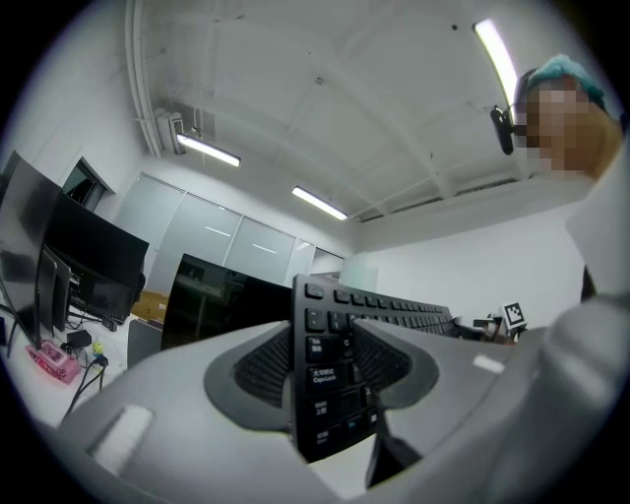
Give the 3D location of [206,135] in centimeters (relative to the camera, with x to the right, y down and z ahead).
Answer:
(-227.2, -237.8, 217.1)

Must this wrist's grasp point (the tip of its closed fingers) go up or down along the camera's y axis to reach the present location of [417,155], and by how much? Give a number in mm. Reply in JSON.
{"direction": "up", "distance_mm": 1450}

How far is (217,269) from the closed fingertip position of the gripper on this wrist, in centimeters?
23.0

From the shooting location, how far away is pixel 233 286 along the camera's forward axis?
0.818ft

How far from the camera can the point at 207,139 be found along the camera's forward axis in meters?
2.24

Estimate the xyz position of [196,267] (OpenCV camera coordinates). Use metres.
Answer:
(-0.214, 0.030, 0.222)

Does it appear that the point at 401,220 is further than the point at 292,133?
Yes

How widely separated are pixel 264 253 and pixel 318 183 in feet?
6.38

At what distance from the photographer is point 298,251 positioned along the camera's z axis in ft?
10.11

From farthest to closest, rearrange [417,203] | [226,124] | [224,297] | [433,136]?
[417,203] > [226,124] > [433,136] > [224,297]

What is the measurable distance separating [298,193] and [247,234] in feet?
3.91

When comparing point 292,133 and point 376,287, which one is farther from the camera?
point 376,287

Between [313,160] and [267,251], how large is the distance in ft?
6.11

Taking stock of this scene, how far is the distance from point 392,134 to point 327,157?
117.7 centimetres

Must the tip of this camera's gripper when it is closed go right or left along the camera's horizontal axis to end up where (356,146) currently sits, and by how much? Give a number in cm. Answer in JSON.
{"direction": "right", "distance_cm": 65.8}

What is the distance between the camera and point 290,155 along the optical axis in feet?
8.45

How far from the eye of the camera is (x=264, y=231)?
2.75 metres

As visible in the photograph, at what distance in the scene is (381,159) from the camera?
7.316ft

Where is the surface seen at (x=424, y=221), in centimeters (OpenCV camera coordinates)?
(214.8, -56.8, 254.5)

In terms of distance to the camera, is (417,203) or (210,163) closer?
(210,163)

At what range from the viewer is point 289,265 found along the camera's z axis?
9.621 feet

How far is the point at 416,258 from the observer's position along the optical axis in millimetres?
2453

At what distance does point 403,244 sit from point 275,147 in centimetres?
318.4

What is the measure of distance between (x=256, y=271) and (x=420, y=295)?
2910mm

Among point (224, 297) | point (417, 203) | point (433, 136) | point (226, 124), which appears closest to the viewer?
point (224, 297)

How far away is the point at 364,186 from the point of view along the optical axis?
290.7 centimetres

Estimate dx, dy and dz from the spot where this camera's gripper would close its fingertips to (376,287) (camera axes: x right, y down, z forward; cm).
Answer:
(124.9, 73.4, 282.9)
